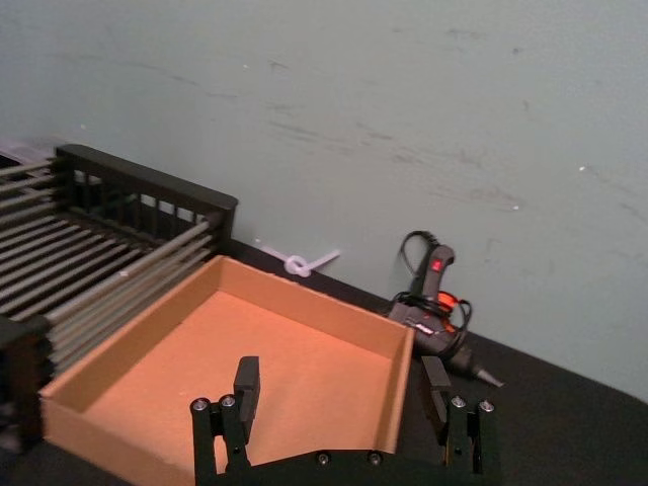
Camera distance of the spot at (92, 331) in mm?
Answer:
265
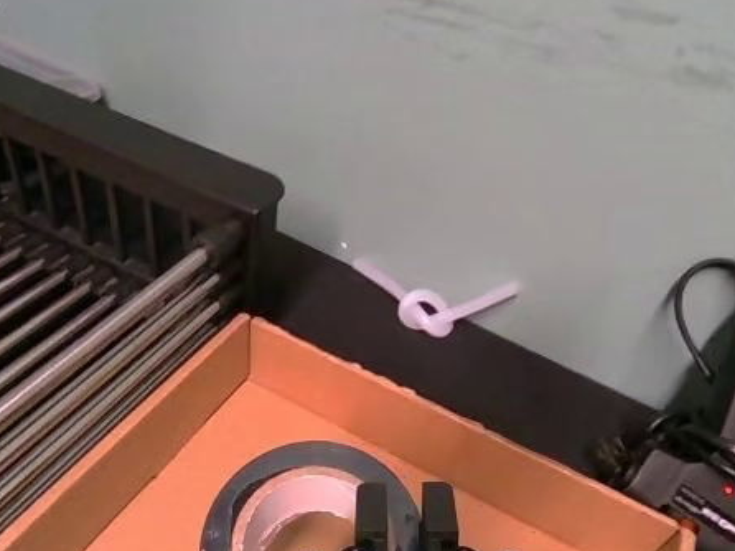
Camera distance of the spot at (38, 210) in mm?
Answer:
371
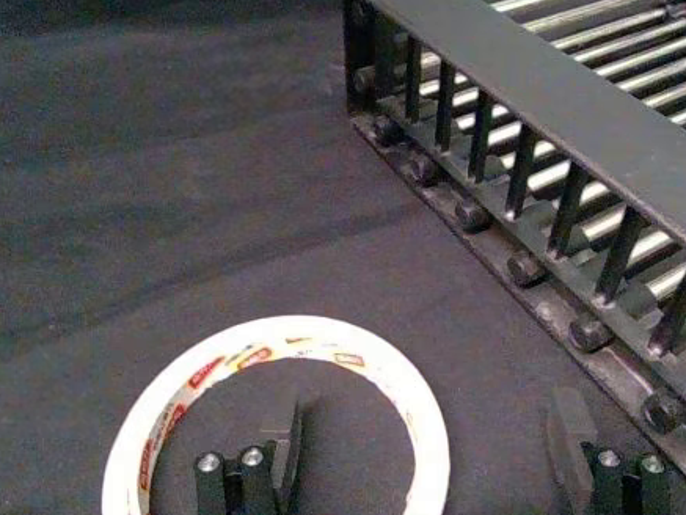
Camera distance of the spot at (250, 462) in mm?
Answer:
157
